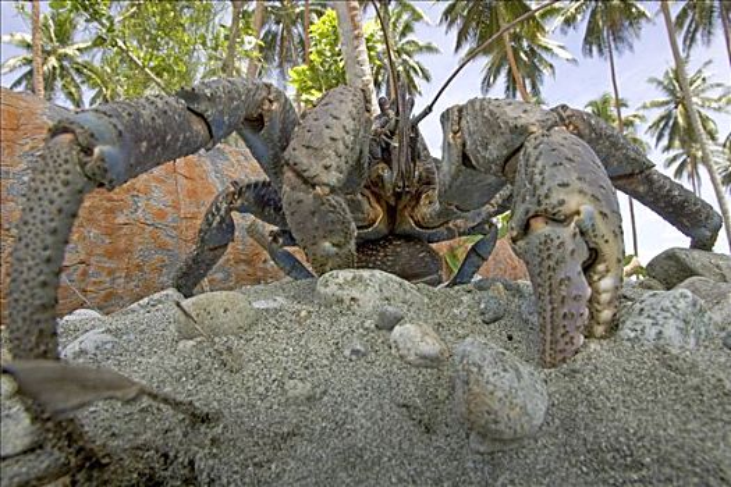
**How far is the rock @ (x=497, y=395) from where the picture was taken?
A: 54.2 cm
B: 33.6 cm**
B: 33.6 cm

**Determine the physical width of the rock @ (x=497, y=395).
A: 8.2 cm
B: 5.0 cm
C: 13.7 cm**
B: 5.0 cm

